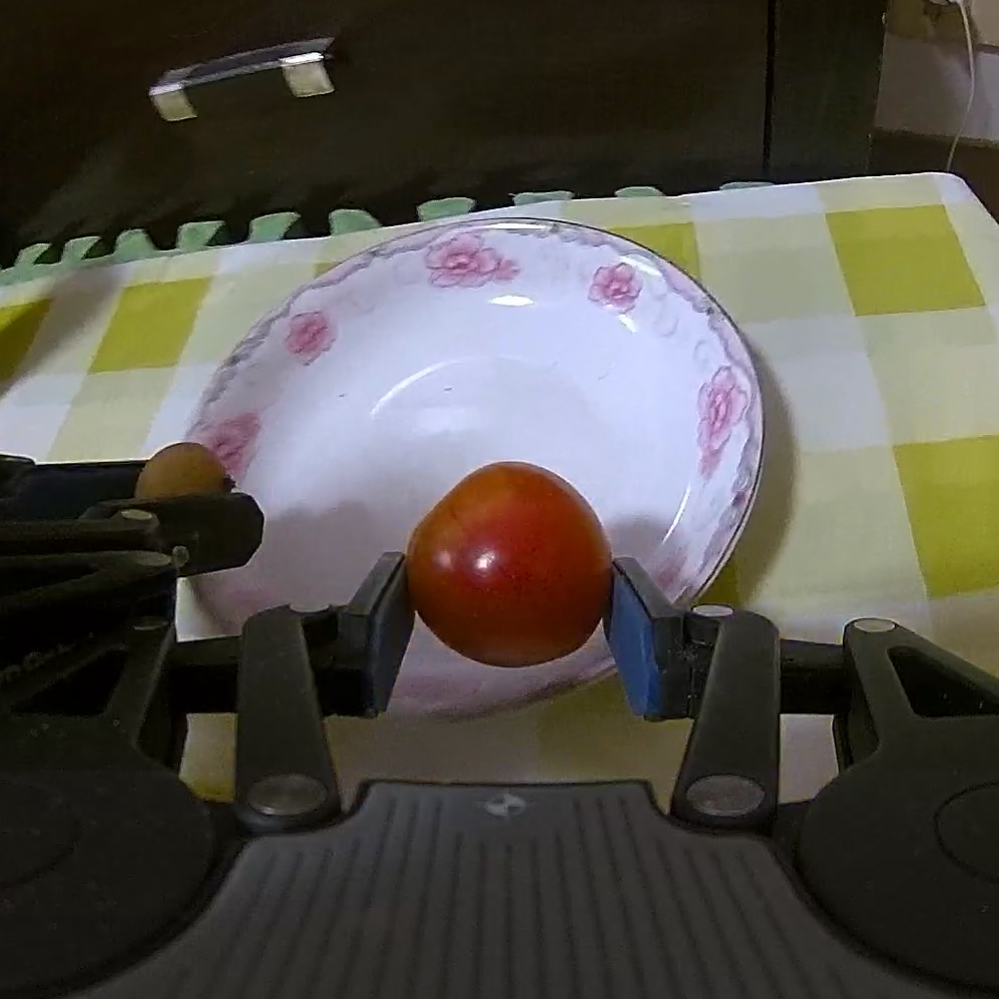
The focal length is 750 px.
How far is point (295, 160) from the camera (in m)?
0.342
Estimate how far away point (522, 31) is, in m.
0.280
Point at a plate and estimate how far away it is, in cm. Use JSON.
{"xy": [450, 349], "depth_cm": 27.0}
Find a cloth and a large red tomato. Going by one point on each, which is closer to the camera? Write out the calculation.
Cloth: pixel (946, 484), depth ≈ 20.8 cm
Large red tomato: pixel (511, 552), depth ≈ 12.6 cm
Comparison: 12.6 < 20.8
Closer to the camera: large red tomato
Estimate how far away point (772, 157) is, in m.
0.303
